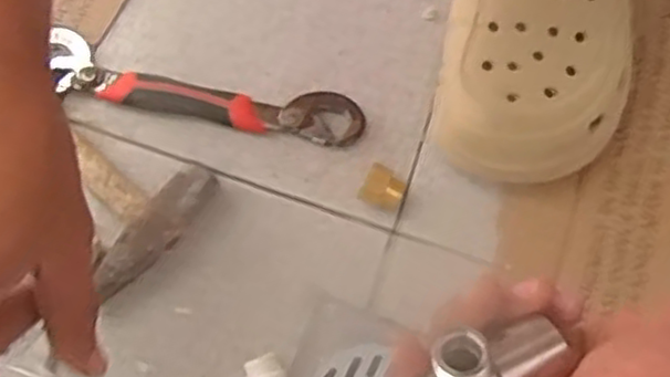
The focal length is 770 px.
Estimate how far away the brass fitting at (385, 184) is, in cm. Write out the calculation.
Endpoints: (364, 179), (404, 198)
Actual size ≈ 2.7 cm
Apparent size = √((404 − 364)² + (198 − 179)²) = 44 px
Depth = focal length × actual size ÷ apparent size = 770 × 2.7 ÷ 44 = 47.2 cm
